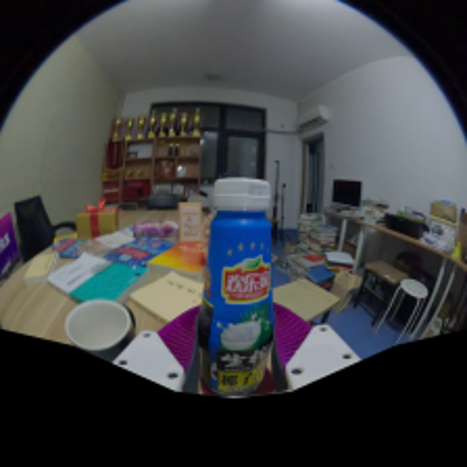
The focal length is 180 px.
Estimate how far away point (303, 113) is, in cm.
281.7
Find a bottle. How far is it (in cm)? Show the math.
Position in the image: (236, 317)
Edges: (205, 286), (269, 286)
Size in the image = 269 − 205 = 64 px
Real size ≈ 3.6 cm
Depth = focal length × real size ÷ size in the image = 180 × 3.6 ÷ 64 = 10.1 cm
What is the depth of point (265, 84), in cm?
256.2
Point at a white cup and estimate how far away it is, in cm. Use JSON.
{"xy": [99, 328], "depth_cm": 12.6}
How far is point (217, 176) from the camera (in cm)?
333.3
